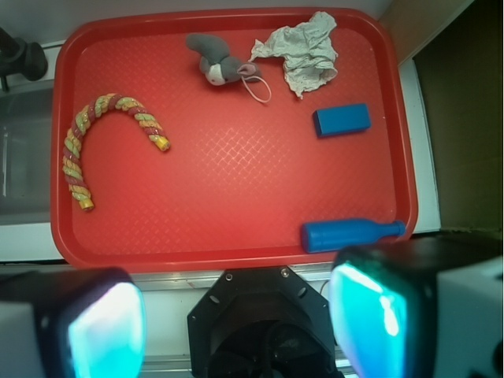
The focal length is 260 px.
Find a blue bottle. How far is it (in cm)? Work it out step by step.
Location: (350, 233)
Edge pixels: (301, 238), (405, 229)
Apparent span = √((405 - 301)² + (238 - 229)²) = 104 px
True span ≈ 11.2 cm
Distance = focal length · true span / apparent span = 260 · 11.2 / 104 = 28.0 cm
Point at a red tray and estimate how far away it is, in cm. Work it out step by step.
Location: (229, 221)
Edge pixels: (52, 149), (406, 127)
Apparent span = √((406 - 52)² + (149 - 127)²) = 355 px
True span ≈ 40.9 cm
Distance = focal length · true span / apparent span = 260 · 40.9 / 355 = 30.0 cm
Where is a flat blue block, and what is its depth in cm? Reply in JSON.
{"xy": [342, 120], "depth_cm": 29.5}
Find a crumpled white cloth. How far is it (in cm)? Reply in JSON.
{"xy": [306, 55], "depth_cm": 29.1}
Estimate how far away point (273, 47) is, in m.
0.294
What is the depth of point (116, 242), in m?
0.289
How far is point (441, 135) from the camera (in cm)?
29.4
